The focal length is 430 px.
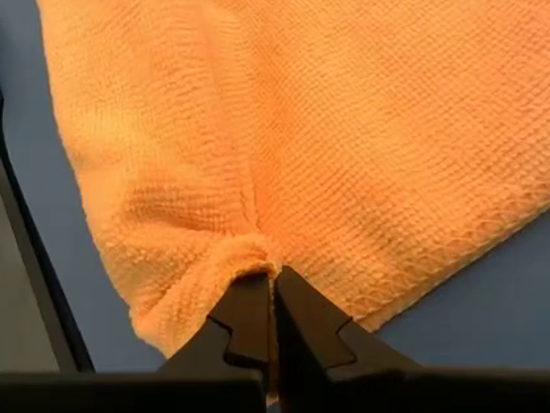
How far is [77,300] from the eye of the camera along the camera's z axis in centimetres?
13.9

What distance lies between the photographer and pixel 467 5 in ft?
0.402

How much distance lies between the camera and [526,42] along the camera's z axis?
115 millimetres

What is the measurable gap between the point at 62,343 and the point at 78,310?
0.012 meters

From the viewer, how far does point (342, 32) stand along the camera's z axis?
5.27 inches

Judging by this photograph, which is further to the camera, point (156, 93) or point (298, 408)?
point (156, 93)

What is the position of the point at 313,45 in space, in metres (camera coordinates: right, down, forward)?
(0.011, -0.050, 0.136)

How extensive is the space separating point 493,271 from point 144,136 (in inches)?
3.68

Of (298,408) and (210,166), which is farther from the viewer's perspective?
(210,166)

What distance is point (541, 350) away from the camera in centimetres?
9.5

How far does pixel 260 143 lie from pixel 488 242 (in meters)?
0.065

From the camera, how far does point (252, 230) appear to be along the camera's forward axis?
11.7 cm

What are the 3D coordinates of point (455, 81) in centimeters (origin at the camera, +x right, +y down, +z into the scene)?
(4.6, -3.3, 11.8)

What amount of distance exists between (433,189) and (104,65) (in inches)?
3.94

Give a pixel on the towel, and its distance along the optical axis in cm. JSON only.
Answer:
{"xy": [251, 252], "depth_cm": 10.5}

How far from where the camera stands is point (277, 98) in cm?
13.3

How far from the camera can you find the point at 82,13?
132mm
